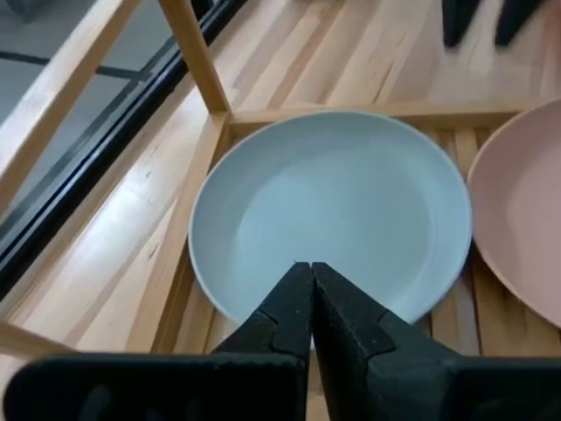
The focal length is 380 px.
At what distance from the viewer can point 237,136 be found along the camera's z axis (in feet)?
1.205

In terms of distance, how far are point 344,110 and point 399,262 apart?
0.452ft

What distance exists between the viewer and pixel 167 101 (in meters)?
0.433

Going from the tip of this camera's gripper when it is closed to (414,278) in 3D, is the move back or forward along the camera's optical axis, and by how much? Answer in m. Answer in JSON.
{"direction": "forward", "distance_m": 0.137}

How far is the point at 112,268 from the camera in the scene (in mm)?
318

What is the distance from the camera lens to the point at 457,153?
312mm

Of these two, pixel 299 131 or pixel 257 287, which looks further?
pixel 299 131

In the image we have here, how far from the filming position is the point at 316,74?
0.408 metres

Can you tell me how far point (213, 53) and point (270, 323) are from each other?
1.526ft

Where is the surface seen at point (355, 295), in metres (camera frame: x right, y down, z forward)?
(0.016, 0.018, 0.081)

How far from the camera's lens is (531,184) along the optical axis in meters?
0.277

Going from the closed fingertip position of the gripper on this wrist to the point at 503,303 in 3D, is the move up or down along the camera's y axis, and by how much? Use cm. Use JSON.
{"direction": "down", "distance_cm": 3.9}

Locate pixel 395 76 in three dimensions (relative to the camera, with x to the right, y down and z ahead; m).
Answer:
(0.116, -0.135, 0.382)

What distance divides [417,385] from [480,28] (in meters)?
0.456

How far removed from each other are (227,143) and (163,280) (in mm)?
141

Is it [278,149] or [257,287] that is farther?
[278,149]

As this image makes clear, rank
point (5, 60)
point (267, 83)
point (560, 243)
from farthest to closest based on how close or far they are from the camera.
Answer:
point (5, 60), point (267, 83), point (560, 243)

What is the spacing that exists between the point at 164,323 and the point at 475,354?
203mm

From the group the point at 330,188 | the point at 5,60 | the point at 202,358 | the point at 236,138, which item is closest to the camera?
the point at 202,358

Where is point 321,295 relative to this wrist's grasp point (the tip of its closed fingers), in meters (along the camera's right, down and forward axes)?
(-0.001, -0.001, -0.027)

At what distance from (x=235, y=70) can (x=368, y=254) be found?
0.930 feet

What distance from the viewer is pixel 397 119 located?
0.332 m

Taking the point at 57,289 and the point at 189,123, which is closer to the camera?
the point at 57,289

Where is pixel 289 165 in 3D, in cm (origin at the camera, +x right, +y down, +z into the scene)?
(0.8, -3.9, 33.0)

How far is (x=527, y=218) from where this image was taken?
0.263m

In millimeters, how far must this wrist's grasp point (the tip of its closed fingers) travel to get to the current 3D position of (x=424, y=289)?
150

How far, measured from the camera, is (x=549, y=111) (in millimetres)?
274
